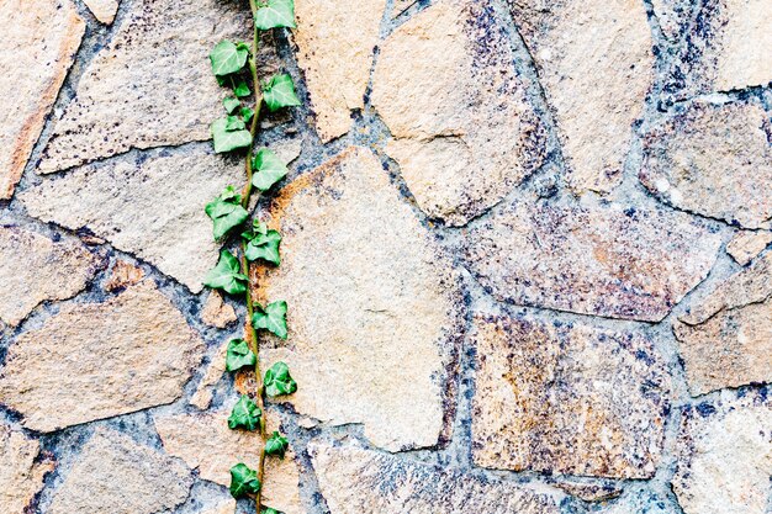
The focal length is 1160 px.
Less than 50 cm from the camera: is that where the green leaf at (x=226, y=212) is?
nope

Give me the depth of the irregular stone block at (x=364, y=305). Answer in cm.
approx. 106.9 cm

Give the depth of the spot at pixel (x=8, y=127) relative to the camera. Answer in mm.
approx. 1051 mm

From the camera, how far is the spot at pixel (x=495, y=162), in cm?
approx. 107.3 cm

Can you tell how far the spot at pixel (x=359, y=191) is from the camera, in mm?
approx. 1074 mm

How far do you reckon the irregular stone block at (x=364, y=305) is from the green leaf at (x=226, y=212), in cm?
approx. 15.3 cm

